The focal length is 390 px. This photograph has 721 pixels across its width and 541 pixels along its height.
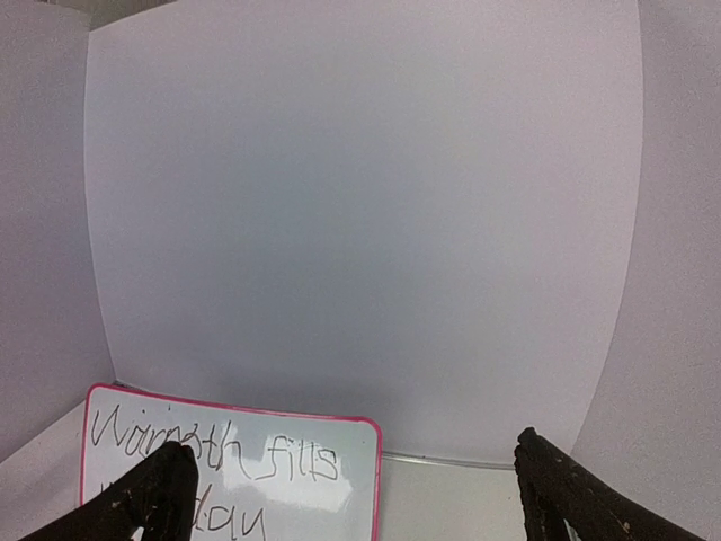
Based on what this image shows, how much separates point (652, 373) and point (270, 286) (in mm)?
666

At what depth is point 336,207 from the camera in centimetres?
65.0

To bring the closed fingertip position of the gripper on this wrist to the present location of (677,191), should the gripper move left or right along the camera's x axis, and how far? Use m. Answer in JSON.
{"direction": "right", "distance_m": 0.437}

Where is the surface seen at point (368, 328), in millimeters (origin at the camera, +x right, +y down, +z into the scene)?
(30, 103, 697)

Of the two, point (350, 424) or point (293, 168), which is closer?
point (350, 424)

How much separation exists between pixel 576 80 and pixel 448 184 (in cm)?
27.2

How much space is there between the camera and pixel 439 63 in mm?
535

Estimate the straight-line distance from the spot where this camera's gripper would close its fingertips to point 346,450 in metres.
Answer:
0.389

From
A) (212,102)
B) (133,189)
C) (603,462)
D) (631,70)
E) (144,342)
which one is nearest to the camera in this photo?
(631,70)

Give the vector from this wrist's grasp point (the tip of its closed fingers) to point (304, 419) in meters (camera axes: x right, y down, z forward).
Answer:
(-0.062, 0.133, 0.362)

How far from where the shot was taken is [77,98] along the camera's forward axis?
710mm

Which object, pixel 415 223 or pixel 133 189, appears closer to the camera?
pixel 415 223

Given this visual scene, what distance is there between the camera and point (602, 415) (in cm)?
56.4

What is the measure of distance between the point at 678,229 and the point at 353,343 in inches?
22.57

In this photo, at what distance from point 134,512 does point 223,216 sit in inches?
27.36

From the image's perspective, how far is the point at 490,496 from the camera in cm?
61.0

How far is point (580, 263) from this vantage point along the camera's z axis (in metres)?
0.567

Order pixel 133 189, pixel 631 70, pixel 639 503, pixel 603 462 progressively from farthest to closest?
pixel 133 189, pixel 603 462, pixel 631 70, pixel 639 503

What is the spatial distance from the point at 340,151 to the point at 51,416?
909 millimetres

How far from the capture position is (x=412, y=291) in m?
0.658

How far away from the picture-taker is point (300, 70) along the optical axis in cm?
59.2

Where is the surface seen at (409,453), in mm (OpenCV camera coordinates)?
(120, 383, 751)

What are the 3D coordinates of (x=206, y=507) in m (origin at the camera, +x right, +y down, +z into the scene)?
(-0.186, 0.302, 0.410)

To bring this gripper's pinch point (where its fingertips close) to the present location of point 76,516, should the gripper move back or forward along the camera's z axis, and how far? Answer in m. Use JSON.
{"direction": "back", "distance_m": 0.042}

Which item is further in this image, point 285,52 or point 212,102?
point 212,102

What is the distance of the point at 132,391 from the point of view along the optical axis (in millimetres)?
464

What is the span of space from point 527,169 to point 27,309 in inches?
40.61
